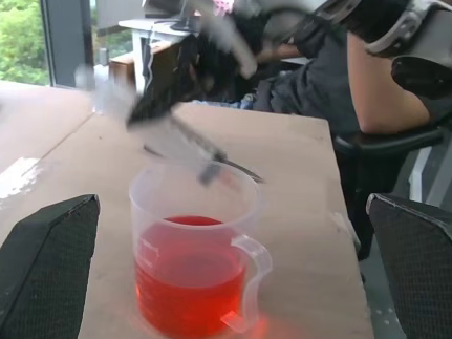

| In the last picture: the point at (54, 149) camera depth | 20.0 in. |
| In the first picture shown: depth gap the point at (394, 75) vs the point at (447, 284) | 12.9 in. |
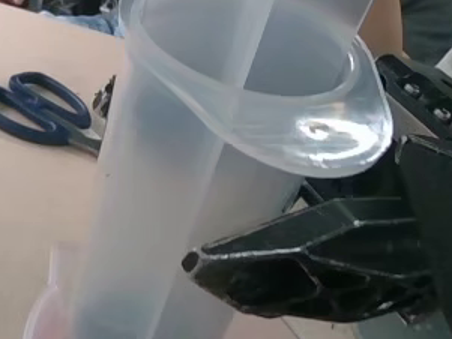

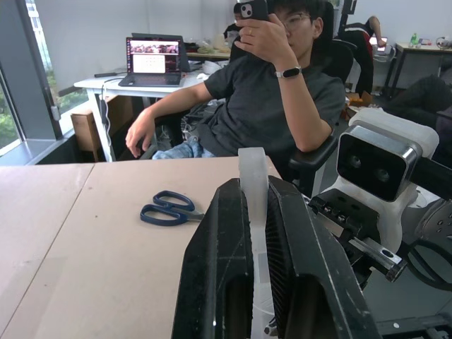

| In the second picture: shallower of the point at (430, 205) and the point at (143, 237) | The point at (430, 205). |
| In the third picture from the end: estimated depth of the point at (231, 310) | 11.8 in. |
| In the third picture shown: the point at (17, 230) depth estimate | 16.4 in. |
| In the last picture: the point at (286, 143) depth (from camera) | 34.4 in. |
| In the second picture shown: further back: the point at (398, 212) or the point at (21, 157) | The point at (21, 157). |
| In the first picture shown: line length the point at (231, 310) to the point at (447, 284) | 9.5 in. |
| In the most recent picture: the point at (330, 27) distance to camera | 36.4 in. |
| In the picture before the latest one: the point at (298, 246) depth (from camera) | 4.1 in. |
